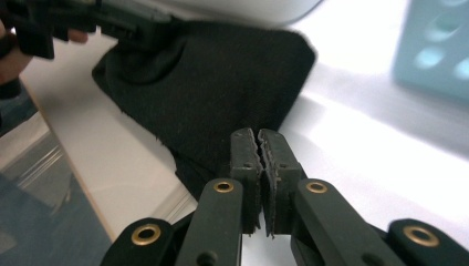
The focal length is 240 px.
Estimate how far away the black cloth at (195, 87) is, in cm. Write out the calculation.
Real span ≈ 8.2 cm
Edges: (148, 129), (263, 29)
Span in the image = √((263 − 148)² + (129 − 29)²) = 152 px
Depth = focal length × real span / span in the image = 240 × 8.2 / 152 = 12.9 cm
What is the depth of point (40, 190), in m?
0.158
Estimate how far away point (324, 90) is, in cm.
14.0
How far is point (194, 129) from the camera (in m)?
0.117
